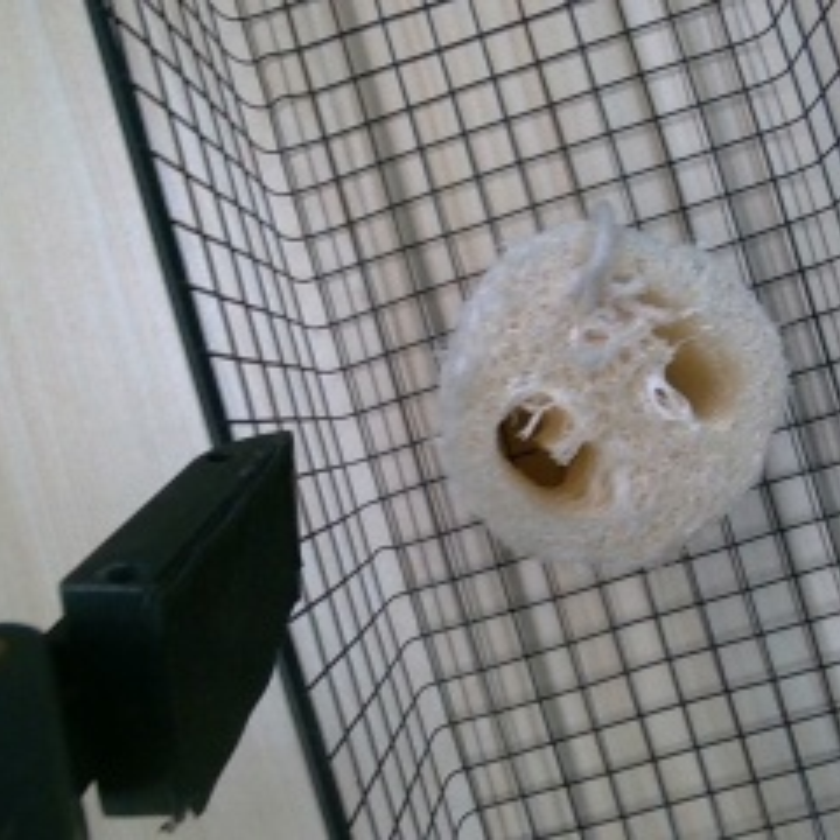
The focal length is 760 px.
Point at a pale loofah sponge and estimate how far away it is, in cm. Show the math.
Pixel: (610, 379)
Opposite edges: (547, 558), (667, 248)
Size in the image = √((667 − 547)² + (558 − 248)²) = 332 px
Real size ≈ 5.8 cm
Distance = focal length × real size ÷ size in the image = 760 × 5.8 ÷ 332 = 13.3 cm
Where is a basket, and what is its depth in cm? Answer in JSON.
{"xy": [540, 701], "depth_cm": 21.5}
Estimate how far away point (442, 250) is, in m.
0.215
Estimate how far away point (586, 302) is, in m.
0.127
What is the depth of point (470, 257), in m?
0.214
